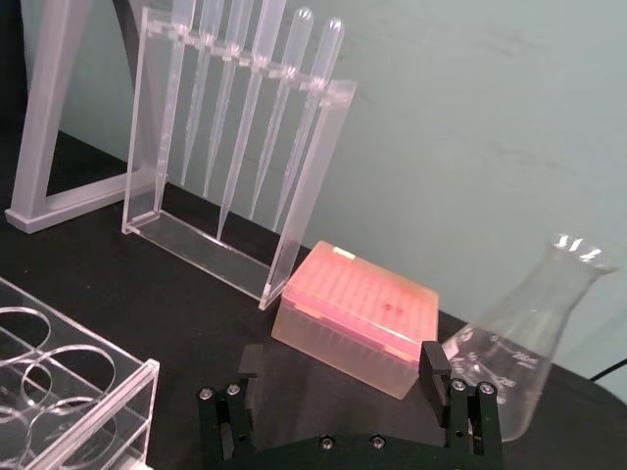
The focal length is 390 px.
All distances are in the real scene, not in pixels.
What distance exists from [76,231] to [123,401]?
239 millimetres

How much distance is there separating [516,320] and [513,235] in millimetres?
445

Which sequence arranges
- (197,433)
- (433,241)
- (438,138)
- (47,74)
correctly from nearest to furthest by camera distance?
(197,433)
(47,74)
(438,138)
(433,241)

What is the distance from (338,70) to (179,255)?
1.426 feet

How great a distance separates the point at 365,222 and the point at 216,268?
0.430 metres

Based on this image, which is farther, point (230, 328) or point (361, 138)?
point (361, 138)

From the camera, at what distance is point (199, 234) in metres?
0.379

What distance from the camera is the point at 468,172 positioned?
633mm

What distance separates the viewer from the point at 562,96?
549mm

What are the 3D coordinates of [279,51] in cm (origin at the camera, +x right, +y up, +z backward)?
(-5.6, 31.1, -64.8)

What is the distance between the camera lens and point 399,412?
280 millimetres

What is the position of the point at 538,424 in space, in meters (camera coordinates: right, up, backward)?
(0.186, -0.156, -0.315)

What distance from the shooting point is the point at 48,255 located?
30.2 centimetres

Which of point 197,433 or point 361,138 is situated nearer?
point 197,433

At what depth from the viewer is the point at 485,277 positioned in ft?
2.314

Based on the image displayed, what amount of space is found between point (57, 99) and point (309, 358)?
0.270 m

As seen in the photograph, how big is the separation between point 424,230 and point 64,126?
2.708ft

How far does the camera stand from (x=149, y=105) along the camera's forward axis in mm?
307

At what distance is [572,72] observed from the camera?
1.752 feet

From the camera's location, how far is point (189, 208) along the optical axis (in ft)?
1.427

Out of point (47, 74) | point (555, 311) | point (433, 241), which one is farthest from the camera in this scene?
point (433, 241)

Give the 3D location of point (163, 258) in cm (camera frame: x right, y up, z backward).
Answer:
(-13.2, -2.1, -33.9)

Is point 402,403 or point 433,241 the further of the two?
point 433,241
